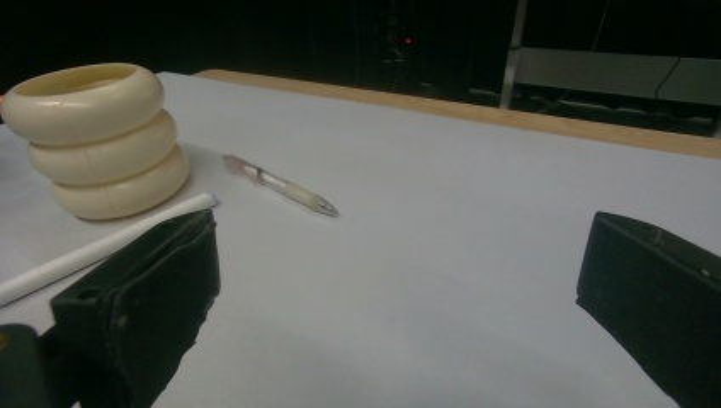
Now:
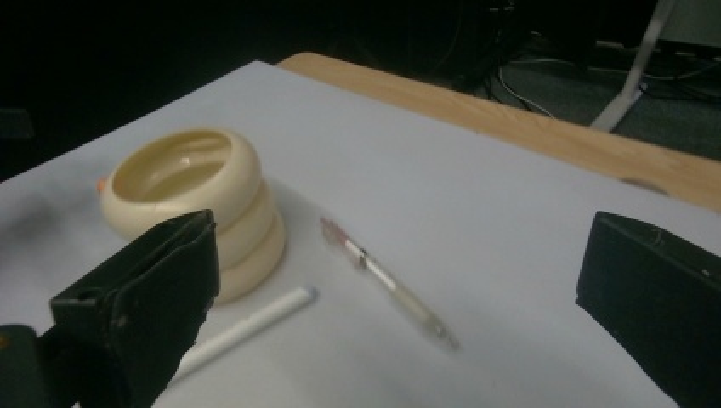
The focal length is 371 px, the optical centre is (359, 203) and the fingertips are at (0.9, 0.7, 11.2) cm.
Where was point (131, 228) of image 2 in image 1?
[36, 121]
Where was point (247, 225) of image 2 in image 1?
[146, 139]
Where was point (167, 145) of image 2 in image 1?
[74, 78]
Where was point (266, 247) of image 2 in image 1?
[168, 165]
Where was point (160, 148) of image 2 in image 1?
[65, 82]
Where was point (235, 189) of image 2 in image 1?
[133, 102]
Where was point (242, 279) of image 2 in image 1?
[145, 191]
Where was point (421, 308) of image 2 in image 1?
[305, 192]
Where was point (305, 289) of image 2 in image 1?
[207, 194]
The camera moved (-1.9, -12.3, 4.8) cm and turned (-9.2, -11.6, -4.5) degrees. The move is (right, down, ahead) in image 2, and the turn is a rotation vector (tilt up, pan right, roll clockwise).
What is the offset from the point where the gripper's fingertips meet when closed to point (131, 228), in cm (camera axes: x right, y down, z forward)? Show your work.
Same point in image 1: (36, 121)
Lens distortion: small
Corrected for the turn = (36, 121) rotated by (9.2, 11.6, 4.5) degrees = (146, 51)
Disparity in y = 51 - 228 = -177 px
Pixels from centre = 51 - 203 = -152 px
Depth = (focal length * move down - pixels from centre * move ahead) / disparity = (371 * (-12.3) - (-152) * 4.8) / (-177) = (-4563.3 - (-729.6)) / (-177) = -3833.7 / (-177) = 21.7 cm
Right of the camera = (x - centre x) * depth / focal length = (131 - 359) * 21.7 / 371 = -13.3 cm
Down from the camera = (y - centre y) * depth / focal length = (228 - 203) * 21.7 / 371 = 1.5 cm
From the fingertips = (right, down, depth) - fingertips = (-13.3, 1.5, 21.7) - (0.9, 0.7, 11.2) = (-14.2, 0.8, 10.5) cm
If I closed now, would that point be between the fingertips? no
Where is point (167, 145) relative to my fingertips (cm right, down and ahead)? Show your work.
Same point in image 1: (74, 78)
Lens distortion: small
Corrected for the turn = (74, 78) rotated by (9.2, 11.6, 4.5) degrees = (176, 9)
Disparity in y = 9 - 145 = -136 px
Pixels from centre = 9 - 203 = -194 px
Depth = (focal length * move down - pixels from centre * move ahead) / disparity = (371 * (-12.3) - (-194) * 4.8) / (-136) = (-4563.3 - (-931.2)) / (-136) = -3632.1 / (-136) = 26.7 cm
Right of the camera: about -14.0 cm
Down from the camera: about -4.2 cm
From the fingertips = (right, down, depth) - fingertips = (-14.0, -4.2, 26.7) - (0.9, 0.7, 11.2) = (-14.9, -4.9, 15.5) cm
If I closed now, would that point be between the fingertips? no
